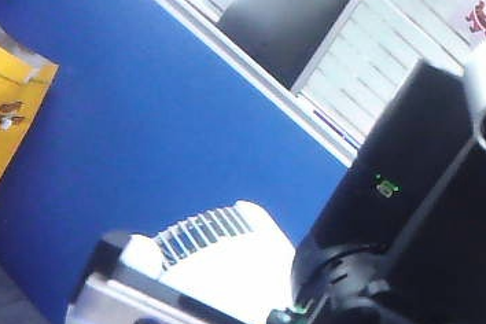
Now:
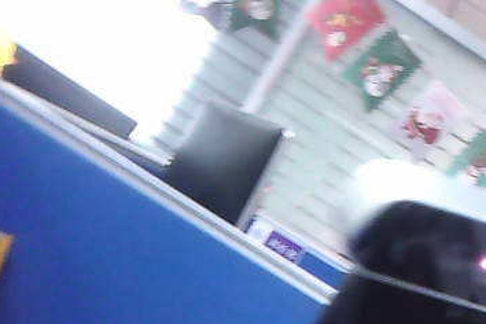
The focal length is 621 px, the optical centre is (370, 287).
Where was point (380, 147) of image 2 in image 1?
[438, 36]
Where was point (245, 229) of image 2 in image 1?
[295, 98]
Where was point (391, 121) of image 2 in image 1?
[455, 9]
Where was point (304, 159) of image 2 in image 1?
[355, 39]
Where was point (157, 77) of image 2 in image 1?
out of view
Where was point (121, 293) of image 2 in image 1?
[165, 142]
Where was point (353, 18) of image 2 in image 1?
out of view
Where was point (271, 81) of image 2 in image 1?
out of view
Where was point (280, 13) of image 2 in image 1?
out of view
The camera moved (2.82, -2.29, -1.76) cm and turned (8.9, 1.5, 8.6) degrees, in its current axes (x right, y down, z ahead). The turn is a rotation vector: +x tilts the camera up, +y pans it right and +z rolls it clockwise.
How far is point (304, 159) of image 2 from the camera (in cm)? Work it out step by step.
In image 1: (355, 39)
Lens distortion: small
With the camera's turn undone = (355, 39) rotated by (-8.9, -1.5, -8.6) degrees = (312, 150)
Shift in y = 150 − 159 = -9 px, too small to triangulate
Depth ≈ 203.1 cm
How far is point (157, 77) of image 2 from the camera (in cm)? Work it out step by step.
In image 1: out of view, so can't triangulate
Depth ≈ 204.0 cm
